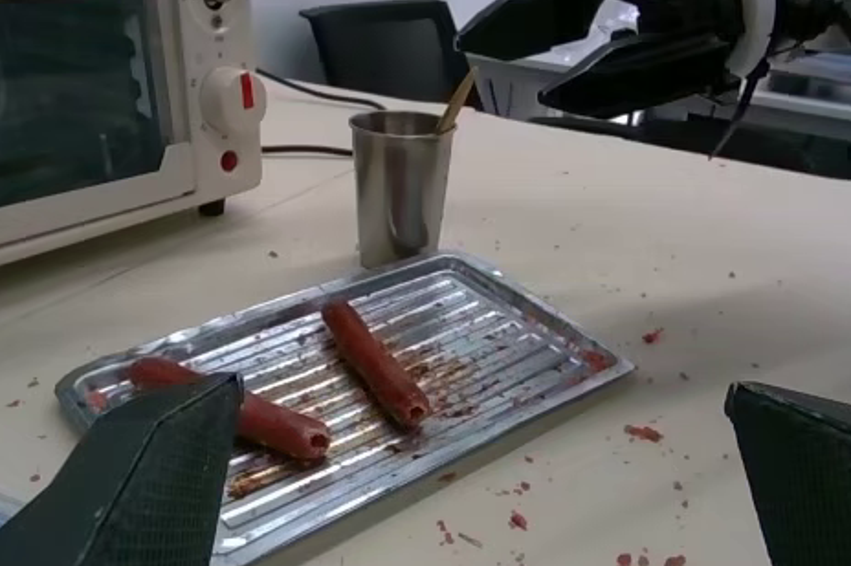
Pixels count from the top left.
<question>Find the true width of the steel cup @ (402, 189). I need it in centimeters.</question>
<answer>For the steel cup @ (402, 189), the width is 5 cm.</answer>
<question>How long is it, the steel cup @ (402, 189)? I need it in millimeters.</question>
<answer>The true length of the steel cup @ (402, 189), not its pixel size, is 85 mm.</answer>
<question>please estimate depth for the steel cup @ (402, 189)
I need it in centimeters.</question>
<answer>The steel cup @ (402, 189) has a depth from the camera of 41 cm.</answer>
